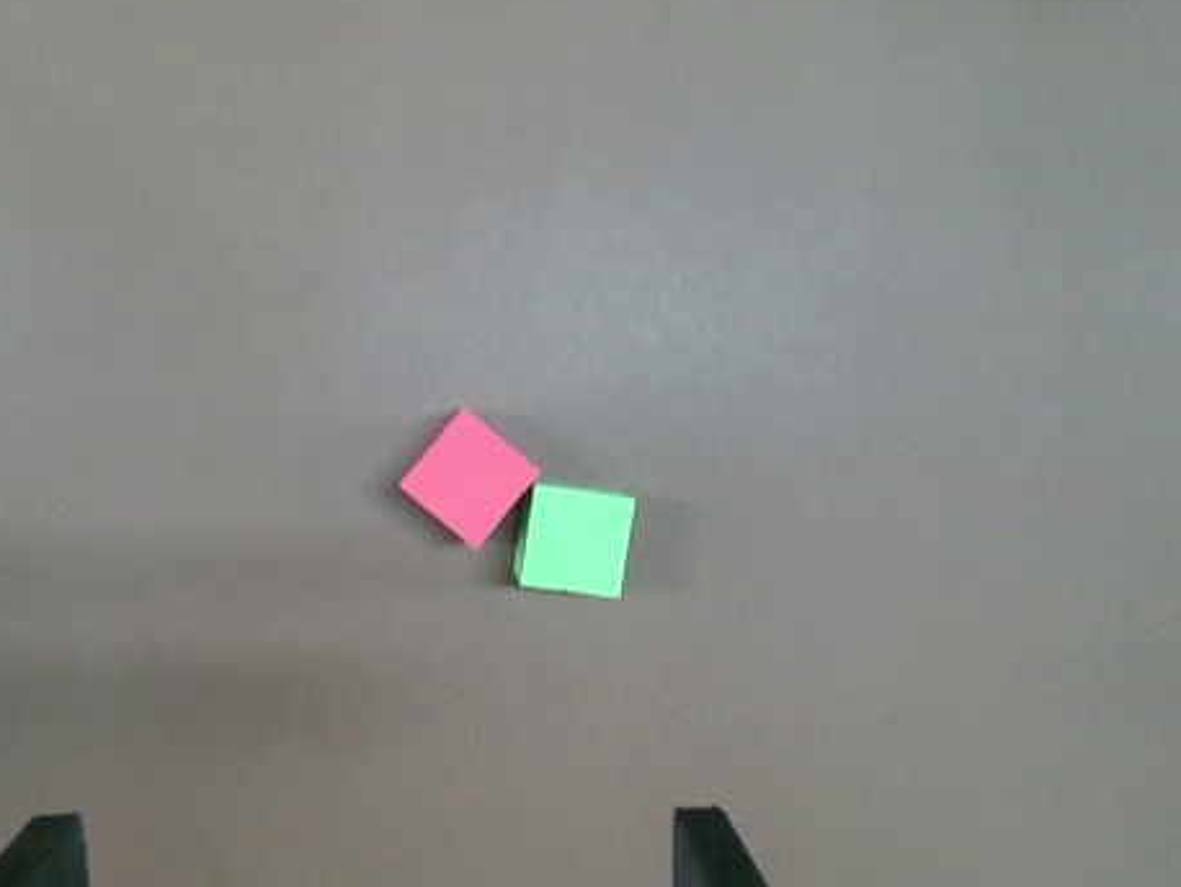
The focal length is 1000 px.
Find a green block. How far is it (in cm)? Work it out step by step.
Pixel: (578, 532)
Edge pixels: (520, 532), (628, 548)
Span in the image = sqrt((628 - 520)^2 + (548 - 532)^2) = 109 px
True span ≈ 6.4 cm
Depth = focal length * true span / span in the image = 1000 * 6.4 / 109 = 58.7 cm
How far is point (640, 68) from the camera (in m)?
0.621
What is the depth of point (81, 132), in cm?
62.6
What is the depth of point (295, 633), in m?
0.651
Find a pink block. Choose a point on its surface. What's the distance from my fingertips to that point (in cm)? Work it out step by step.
Where the fingertips would meet: at (384, 823), depth ≈ 16.4 cm
Pink block: at (470, 480), depth ≈ 60.2 cm
Ahead = object depth - fingertip depth = 60.2 - 16.4 = 43.8 cm
Right of the fingertips ≈ 2.3 cm
Down from the fingertips ≈ -4.7 cm
Total distance = sqrt(ahead^2 + right^2 + down^2) = sqrt(43.8^2 + 2.3^2 + (-4.7)^2) = 44.1 cm
